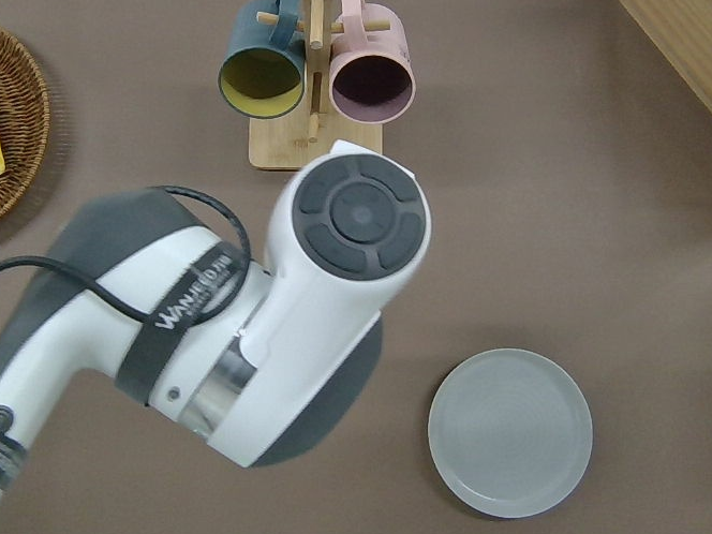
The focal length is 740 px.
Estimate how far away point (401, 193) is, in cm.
37.1
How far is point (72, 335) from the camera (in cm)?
37.1
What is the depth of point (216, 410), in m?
0.38
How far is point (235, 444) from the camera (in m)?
0.38
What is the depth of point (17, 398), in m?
0.35
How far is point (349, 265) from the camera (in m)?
0.35
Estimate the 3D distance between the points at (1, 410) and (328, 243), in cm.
17.3
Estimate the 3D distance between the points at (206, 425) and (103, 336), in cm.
6.9
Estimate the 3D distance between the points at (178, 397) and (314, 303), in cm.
8.9
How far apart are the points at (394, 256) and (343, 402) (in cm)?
8.6
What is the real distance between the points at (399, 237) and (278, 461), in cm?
13.5
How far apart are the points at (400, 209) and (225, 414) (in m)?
0.14
